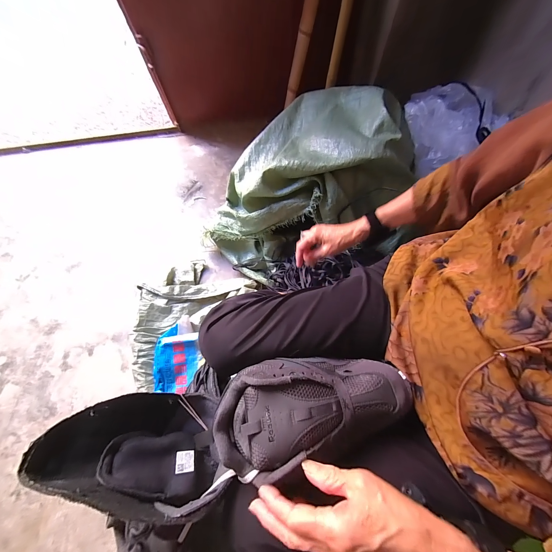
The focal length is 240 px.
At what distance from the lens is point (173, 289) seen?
2.533 ft

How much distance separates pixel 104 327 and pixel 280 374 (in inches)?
29.82

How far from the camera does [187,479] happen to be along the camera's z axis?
344mm

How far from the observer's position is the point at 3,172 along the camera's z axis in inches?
41.78

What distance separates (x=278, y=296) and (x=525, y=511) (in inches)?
14.35

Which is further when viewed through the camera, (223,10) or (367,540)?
(223,10)

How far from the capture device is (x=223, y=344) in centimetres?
33.4

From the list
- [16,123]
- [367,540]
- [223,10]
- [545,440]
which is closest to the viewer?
[367,540]

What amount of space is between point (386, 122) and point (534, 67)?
14.90 inches

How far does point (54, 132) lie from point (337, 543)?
5.638 feet

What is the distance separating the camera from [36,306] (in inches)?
32.48

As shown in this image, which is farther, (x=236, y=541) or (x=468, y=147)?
(x=468, y=147)

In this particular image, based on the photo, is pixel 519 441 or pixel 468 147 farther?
pixel 468 147

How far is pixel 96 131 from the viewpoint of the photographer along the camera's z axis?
1.144 meters

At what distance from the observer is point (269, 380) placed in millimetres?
277

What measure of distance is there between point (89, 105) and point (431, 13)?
4.897 feet

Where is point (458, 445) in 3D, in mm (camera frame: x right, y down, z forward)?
(207, 191, 274)

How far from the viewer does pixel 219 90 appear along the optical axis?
106.7cm

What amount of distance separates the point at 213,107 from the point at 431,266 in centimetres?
121.5

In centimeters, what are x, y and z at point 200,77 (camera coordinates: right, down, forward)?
(-30.7, -80.4, 98.2)

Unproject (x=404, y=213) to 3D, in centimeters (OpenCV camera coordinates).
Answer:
(22.3, -10.7, 41.9)

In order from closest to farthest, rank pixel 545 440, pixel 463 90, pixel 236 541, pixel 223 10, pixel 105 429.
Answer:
1. pixel 545 440
2. pixel 236 541
3. pixel 105 429
4. pixel 463 90
5. pixel 223 10

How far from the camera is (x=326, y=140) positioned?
0.652 m
